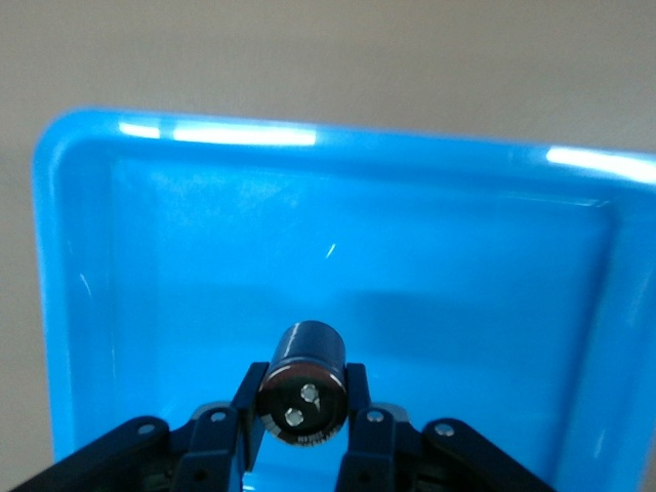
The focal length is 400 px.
(1) Could you tell me the width of the capacitor?
Solution: 28 mm.
(2) Could you tell me how long the capacitor is in the real world?
Solution: 47 mm.
(3) depth of the capacitor
Solution: 133 mm.
